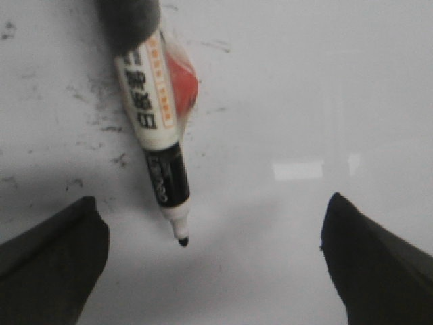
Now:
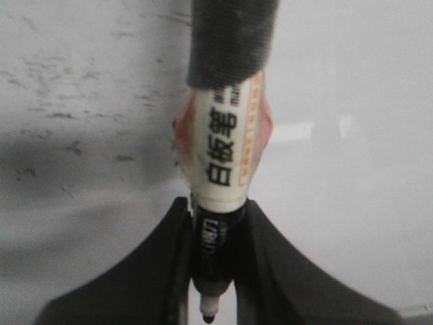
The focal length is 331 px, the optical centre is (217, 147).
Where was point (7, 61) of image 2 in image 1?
[78, 80]
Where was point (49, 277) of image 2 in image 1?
hidden
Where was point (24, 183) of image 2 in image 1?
[72, 191]
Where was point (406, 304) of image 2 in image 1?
out of view
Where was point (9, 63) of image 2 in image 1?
[79, 82]
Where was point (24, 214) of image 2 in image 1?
hidden
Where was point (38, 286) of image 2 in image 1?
hidden
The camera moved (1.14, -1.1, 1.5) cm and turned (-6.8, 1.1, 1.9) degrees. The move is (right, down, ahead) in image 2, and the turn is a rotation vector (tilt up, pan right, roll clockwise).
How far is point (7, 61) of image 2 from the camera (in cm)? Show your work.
Match in image 1: (78, 80)
Lens distortion: small
Without the rotation = (78, 80) rotated by (6.8, -1.1, -1.9) degrees = (63, 42)
Parallax in x = 63 - 7 = 56 px
Pixels from centre = 63 - 217 = -154 px
Depth = (focal length * move right - pixels from centre * move ahead) / parallax = (331 * 1.14 - (-154) * 1.5) / 56 = (377.34 - (-231)) / 56 = 608.34 / 56 = 10.9 cm
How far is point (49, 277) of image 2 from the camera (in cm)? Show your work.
Match in image 1: hidden, so can't triangulate
Depth: about 19.8 cm
